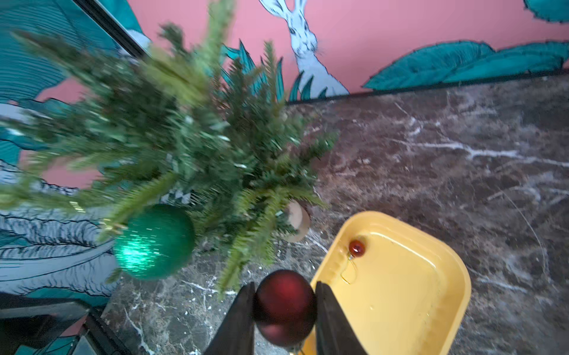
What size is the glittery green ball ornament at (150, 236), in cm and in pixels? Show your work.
Actual size ≈ 4.9 cm
Edge pixels: (137, 215), (174, 272)
Apparent size = √((174 − 137)² + (272 − 215)²) = 68 px
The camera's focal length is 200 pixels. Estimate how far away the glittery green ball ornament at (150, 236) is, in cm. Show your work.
Depth = focal length × actual size ÷ apparent size = 200 × 4.9 ÷ 68 = 14.4 cm
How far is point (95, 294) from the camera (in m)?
0.620
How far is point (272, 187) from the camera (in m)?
0.207
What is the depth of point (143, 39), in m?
0.617
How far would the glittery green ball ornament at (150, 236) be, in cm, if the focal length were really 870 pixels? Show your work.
Depth = focal length × actual size ÷ apparent size = 870 × 4.9 ÷ 68 = 62.7 cm
